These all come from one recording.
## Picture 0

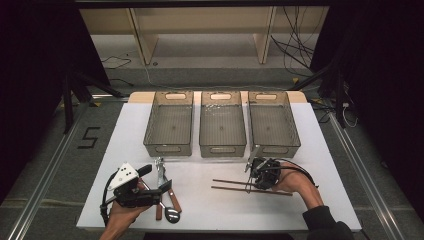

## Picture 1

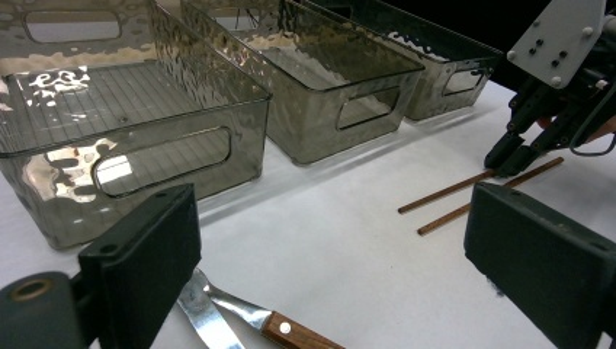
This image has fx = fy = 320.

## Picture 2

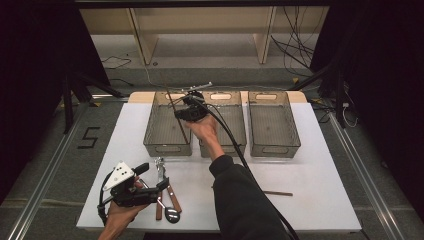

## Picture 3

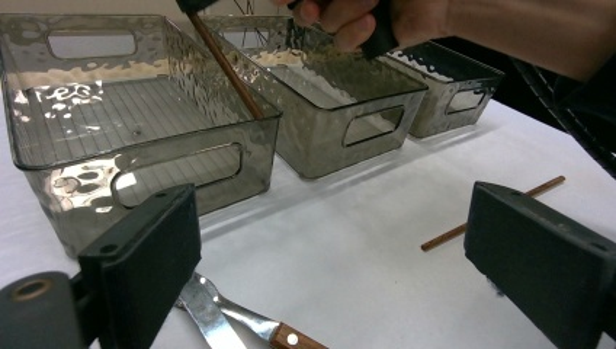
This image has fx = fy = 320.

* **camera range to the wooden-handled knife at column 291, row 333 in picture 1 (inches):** 6.5
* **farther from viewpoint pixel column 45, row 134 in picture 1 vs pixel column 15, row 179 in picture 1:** pixel column 45, row 134 in picture 1
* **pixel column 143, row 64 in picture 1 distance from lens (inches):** 15.3
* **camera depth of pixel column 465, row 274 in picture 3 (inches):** 9.6
